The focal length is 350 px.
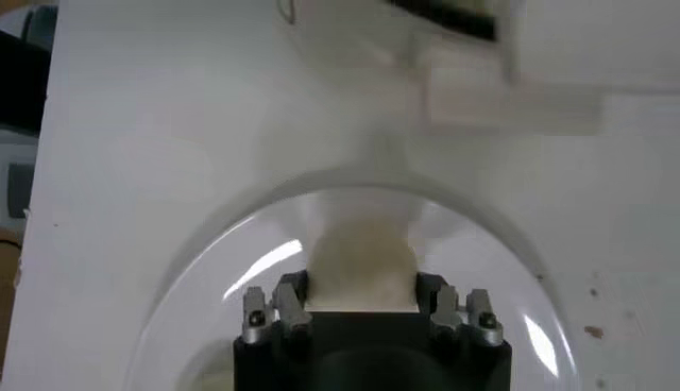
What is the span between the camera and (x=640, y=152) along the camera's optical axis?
11.55 inches

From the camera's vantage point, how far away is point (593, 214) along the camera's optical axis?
287mm

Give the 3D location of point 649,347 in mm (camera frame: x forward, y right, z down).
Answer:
(279, 246, 122)

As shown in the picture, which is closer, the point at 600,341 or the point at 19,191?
the point at 600,341

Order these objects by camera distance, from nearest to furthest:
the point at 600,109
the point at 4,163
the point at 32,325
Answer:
the point at 32,325
the point at 600,109
the point at 4,163

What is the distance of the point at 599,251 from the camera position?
28.4cm

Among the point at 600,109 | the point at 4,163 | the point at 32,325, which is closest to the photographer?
the point at 32,325

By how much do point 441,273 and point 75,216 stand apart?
293 mm

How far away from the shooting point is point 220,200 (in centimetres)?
27.9

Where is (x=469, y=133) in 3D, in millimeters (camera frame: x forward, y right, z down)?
(290, 105, -53)

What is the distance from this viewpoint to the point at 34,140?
76.2 centimetres

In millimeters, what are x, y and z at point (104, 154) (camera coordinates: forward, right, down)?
(279, -193, -34)

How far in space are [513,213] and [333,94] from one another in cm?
17.9

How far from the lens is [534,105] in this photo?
0.965ft

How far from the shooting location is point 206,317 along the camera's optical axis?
0.860 feet

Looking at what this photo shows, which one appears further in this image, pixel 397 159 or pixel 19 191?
pixel 19 191

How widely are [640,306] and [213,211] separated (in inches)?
13.97

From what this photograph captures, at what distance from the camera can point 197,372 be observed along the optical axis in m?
0.262

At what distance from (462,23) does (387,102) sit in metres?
0.097

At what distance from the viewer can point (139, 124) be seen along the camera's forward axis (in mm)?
282

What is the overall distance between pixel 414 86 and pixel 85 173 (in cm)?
27.8

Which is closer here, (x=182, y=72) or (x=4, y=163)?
(x=182, y=72)

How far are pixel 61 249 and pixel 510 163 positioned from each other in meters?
0.368
